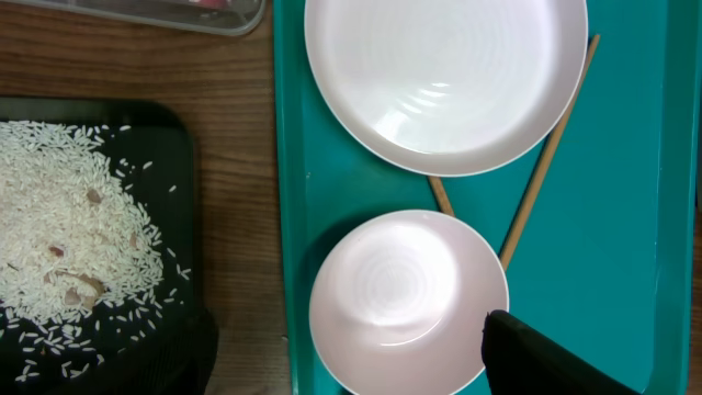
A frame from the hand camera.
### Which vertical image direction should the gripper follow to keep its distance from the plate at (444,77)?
down

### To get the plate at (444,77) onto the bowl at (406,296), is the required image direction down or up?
down

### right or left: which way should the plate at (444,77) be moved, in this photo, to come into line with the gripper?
left

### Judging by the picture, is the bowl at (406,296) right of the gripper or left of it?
right

